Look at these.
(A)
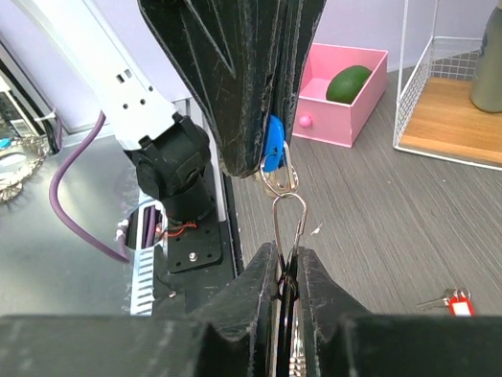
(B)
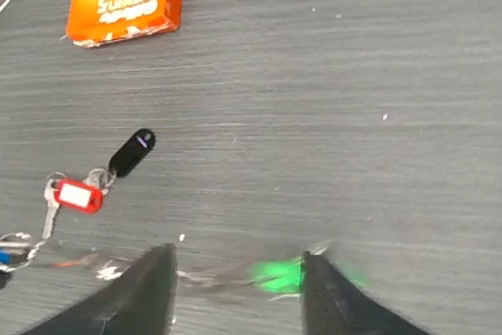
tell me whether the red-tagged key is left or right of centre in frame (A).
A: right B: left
A
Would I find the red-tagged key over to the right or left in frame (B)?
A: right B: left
B
